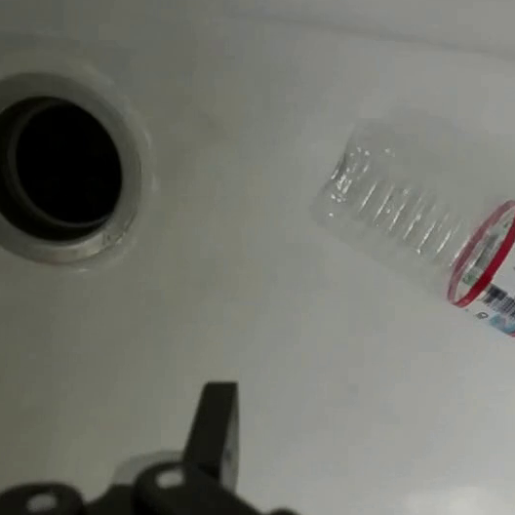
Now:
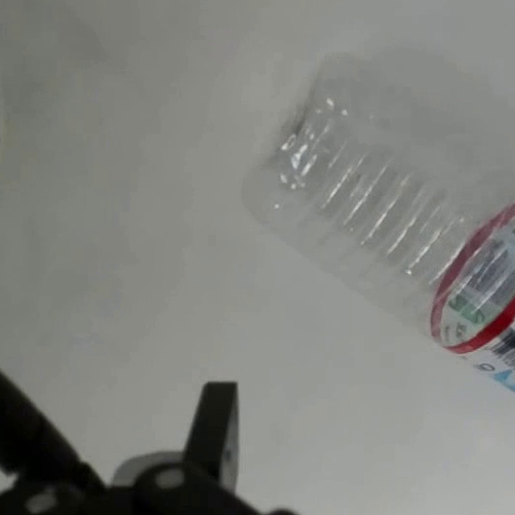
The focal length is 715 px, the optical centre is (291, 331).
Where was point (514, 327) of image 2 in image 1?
[493, 283]
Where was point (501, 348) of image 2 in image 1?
[488, 299]
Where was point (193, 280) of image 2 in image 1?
[283, 276]
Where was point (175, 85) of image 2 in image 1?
[264, 148]
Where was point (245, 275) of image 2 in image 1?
[317, 270]
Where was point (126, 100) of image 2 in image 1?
[234, 161]
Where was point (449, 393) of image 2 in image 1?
[470, 348]
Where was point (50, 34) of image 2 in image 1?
[187, 125]
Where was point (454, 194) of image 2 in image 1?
[456, 204]
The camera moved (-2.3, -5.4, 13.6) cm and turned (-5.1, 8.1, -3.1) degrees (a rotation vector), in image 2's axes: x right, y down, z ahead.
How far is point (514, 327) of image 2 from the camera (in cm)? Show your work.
In image 1: (493, 283)
Lens distortion: small
Corrected for the turn = (493, 283) rotated by (5.1, -8.1, 3.1) degrees = (393, 229)
Parallax in x = 393 - 514 = -121 px
Pixels from centre = 393 - 291 = 102 px
Depth = (focal length * move right - pixels from centre * move ahead) / parallax = (715 * (-2.3) - 102 * 13.6) / (-121) = (-1644.5 - 1387.2) / (-121) = -3031.7 / (-121) = 25.1 cm
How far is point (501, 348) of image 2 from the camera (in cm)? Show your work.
In image 1: (488, 299)
Lens distortion: small
Corrected for the turn = (488, 299) rotated by (5.1, -8.1, 3.1) degrees = (387, 244)
Parallax in x = 387 - 501 = -114 px
Pixels from centre = 387 - 291 = 96 px
Depth = (focal length * move right - pixels from centre * move ahead) / parallax = (715 * (-2.3) - 96 * 13.6) / (-114) = (-1644.5 - 1305.6) / (-114) = -2950.1 / (-114) = 25.9 cm
